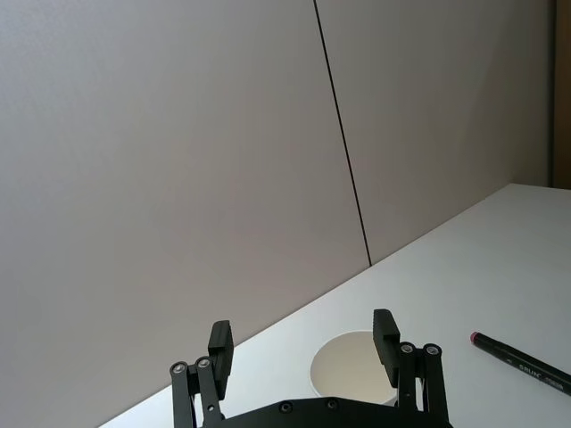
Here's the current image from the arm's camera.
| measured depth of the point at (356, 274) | 0.640 metres. |
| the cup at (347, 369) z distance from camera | 0.323 metres. |
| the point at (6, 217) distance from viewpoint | 0.378 metres. |
